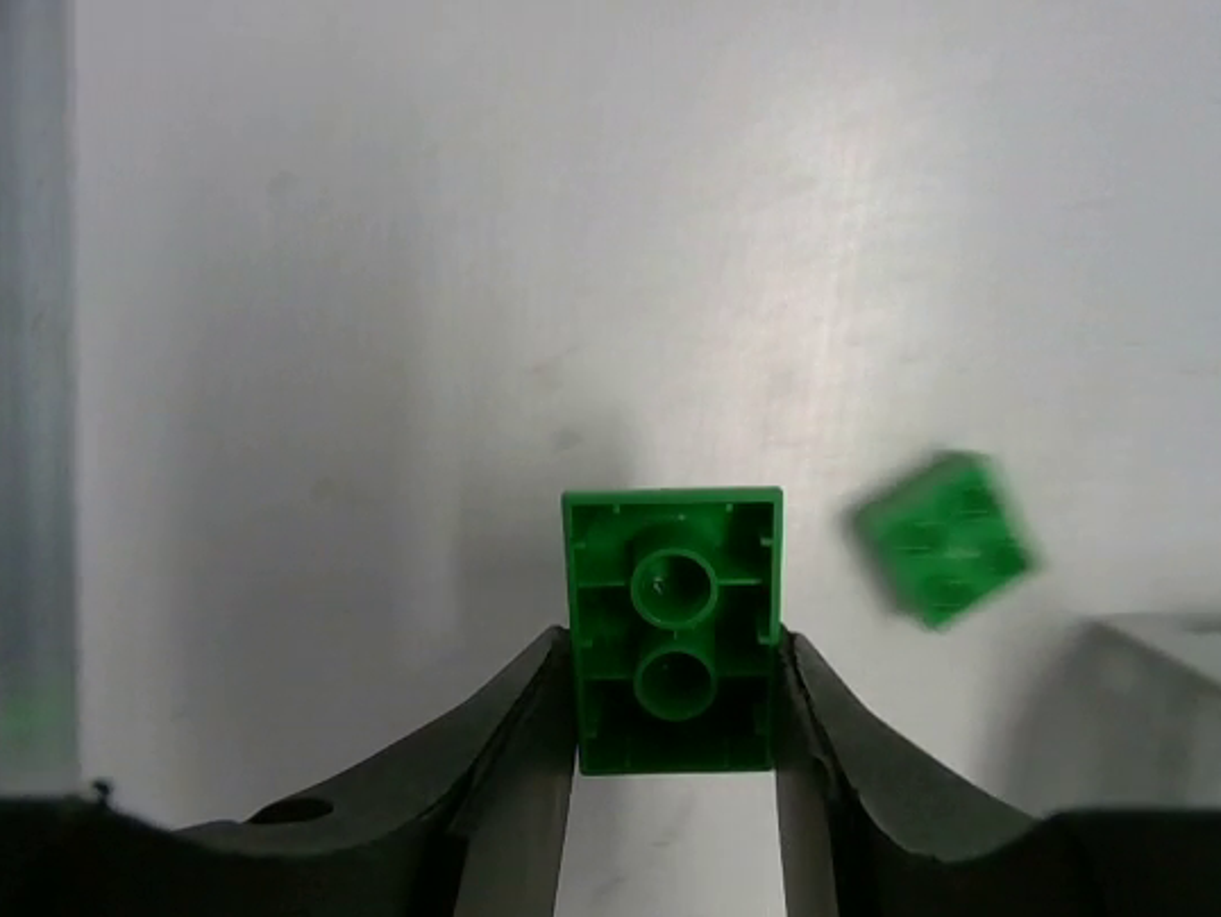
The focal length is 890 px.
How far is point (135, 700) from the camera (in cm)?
20.6
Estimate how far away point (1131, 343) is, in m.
0.22
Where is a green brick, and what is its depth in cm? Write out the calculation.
Pixel: (672, 568)
Edge pixels: (573, 633), (779, 628)
Size in the image = √((779 − 573)² + (633 − 628)²) = 206 px
Physical size ≈ 3.2 cm
Depth = focal length × physical size ÷ size in the image = 890 × 3.2 ÷ 206 = 13.8 cm
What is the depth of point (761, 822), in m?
0.24
